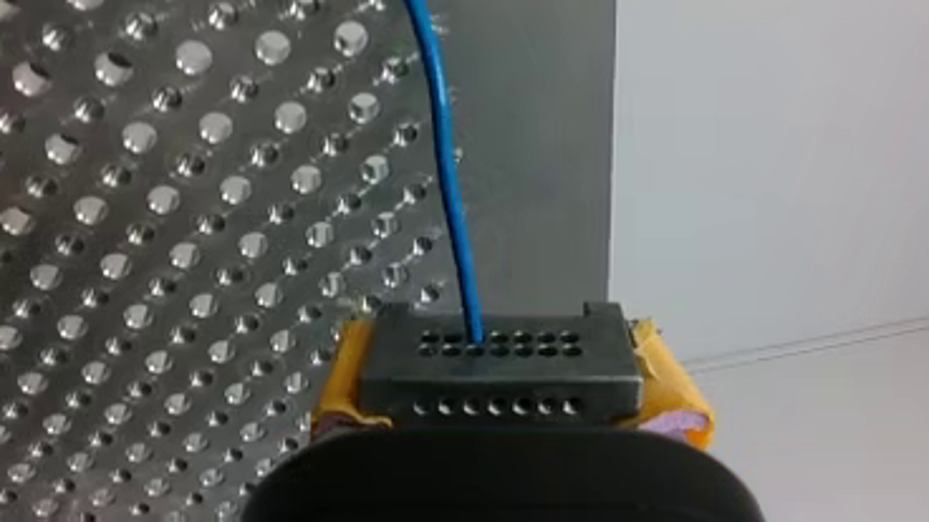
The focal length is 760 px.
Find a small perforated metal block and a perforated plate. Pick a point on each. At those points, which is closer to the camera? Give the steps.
Small perforated metal block: at (551, 371), depth ≈ 11.1 cm
Perforated plate: at (193, 210), depth ≈ 22.1 cm
Depths: 11.1 < 22.1
Closer: small perforated metal block
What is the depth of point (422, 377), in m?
0.110
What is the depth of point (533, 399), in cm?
11.0
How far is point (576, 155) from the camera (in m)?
0.232
